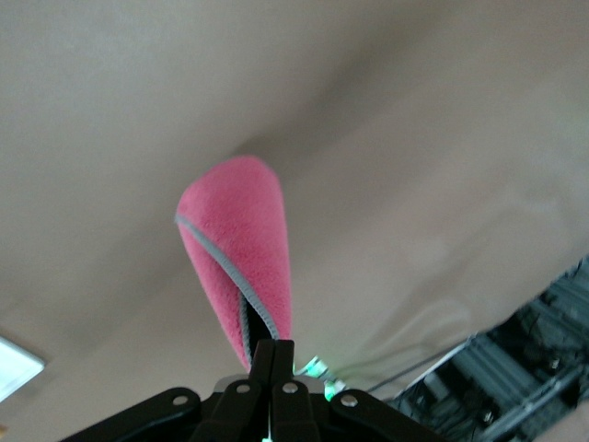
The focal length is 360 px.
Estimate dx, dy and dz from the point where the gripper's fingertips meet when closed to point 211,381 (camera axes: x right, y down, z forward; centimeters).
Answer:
(-15.0, 22.9, 49.6)

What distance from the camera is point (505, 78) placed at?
0.596 metres

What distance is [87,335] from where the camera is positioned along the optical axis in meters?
0.552

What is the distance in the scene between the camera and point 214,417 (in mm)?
99

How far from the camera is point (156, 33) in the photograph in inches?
16.84

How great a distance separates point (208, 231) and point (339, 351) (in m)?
0.523

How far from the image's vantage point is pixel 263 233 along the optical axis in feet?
0.998

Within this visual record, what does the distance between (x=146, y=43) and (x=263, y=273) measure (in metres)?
0.342

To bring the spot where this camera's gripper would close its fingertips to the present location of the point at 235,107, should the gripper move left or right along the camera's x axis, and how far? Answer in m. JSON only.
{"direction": "left", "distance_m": 0.075}

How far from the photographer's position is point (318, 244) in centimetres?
61.3

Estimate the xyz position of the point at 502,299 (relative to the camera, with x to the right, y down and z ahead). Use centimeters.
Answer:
(47.3, 17.3, 81.8)

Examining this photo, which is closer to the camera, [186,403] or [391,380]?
[186,403]

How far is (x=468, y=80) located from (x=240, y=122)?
0.378m

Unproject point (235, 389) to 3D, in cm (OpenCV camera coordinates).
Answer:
(-2.0, 5.4, 11.6)

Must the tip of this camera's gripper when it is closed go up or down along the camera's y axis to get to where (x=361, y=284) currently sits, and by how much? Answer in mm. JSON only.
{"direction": "down", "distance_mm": 49}

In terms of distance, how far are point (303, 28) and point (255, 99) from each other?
0.371 ft

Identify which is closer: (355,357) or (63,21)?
(63,21)

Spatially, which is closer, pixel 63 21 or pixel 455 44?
pixel 63 21

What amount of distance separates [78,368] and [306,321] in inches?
15.22

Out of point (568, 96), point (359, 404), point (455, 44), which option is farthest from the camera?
point (568, 96)

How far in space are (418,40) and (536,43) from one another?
0.749 ft

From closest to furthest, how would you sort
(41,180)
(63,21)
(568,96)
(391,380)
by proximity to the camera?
(63,21) → (41,180) → (568,96) → (391,380)

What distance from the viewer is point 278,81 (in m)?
0.491

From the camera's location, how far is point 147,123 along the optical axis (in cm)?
46.3

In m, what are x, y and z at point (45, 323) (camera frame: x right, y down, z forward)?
(-0.374, 0.147, 0.525)

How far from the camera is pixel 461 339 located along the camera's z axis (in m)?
0.831

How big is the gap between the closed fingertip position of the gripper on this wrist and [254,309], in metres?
0.087
